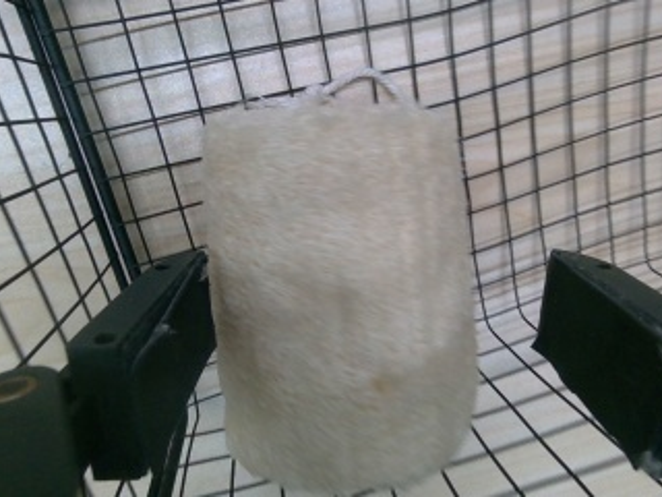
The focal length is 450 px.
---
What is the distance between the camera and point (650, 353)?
6.5 centimetres
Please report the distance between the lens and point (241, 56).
12.6 centimetres
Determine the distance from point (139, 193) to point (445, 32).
10.3 centimetres
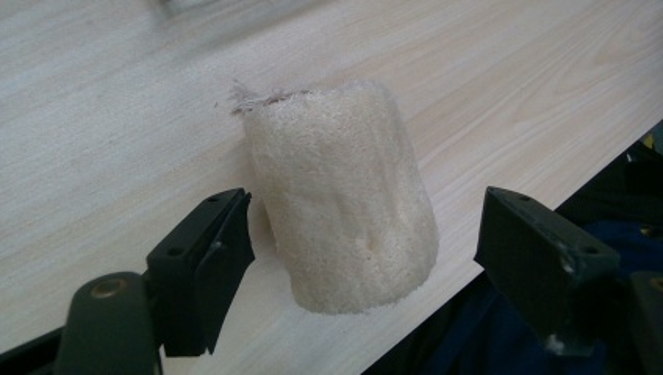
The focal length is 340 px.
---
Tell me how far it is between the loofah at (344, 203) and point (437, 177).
10.1 centimetres
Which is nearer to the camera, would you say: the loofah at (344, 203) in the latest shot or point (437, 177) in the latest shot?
the loofah at (344, 203) in the latest shot
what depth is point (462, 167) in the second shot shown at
20.1 centimetres
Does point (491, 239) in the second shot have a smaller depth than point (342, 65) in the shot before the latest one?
yes
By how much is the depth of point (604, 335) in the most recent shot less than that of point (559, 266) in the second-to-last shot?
2.3 centimetres
